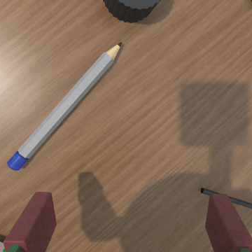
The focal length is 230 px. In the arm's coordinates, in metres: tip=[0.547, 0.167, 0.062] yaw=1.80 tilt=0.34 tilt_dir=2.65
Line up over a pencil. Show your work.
Pencil: pixel (63, 109)
Going straight down, the gripper lands at: (115, 175)
Error right in the picture ~ -0.036 m
Error up in the picture ~ 0.052 m
Picture right, in the arm's axes = (cos(yaw), sin(yaw)) = (cos(1.80), sin(1.80)) = (-0.227, 0.974)
Picture up, in the arm's axes = (-sin(yaw), cos(yaw)) = (-0.974, -0.227)
Move = error right * picture right + error up * picture up = -0.036 * (-0.227, 0.974) + 0.052 * (-0.974, -0.227) = (-0.042, -0.047) m
New position = tip + move = (0.547, 0.167) + (-0.042, -0.047) = (0.505, 0.120) m
Distance to move = sqrt((-0.042)**2 + (-0.047)**2) = 0.063 m
Lined up before moving (within 0.02 m)? 0.063 >= 0.02, so no
